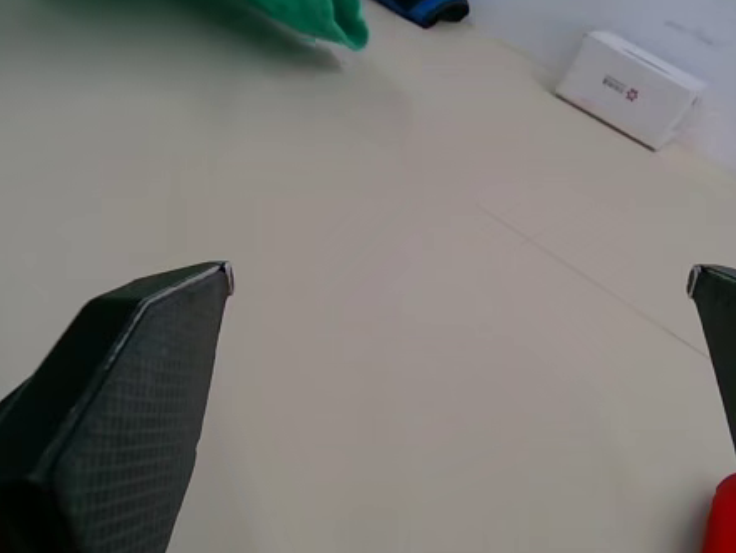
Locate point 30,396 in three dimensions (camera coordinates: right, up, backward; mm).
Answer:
(-32, -12, -66)

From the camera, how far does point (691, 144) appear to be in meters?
0.69

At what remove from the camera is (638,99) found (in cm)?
62.8

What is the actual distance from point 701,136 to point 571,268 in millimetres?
427

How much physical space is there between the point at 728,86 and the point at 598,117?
0.15m

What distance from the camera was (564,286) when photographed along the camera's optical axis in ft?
1.14

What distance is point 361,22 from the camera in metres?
0.47

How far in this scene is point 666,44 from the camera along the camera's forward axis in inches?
26.66

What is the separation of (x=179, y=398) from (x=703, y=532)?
0.730 feet

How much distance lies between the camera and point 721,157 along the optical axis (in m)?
0.68

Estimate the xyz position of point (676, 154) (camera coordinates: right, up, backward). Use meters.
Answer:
(0.322, 0.127, -0.659)

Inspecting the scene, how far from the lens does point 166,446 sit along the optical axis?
0.08 m

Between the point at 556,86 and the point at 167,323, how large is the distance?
699mm

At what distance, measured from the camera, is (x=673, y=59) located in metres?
0.68

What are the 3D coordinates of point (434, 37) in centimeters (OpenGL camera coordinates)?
(7.2, 25.5, -69.5)

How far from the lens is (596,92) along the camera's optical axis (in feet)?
2.13
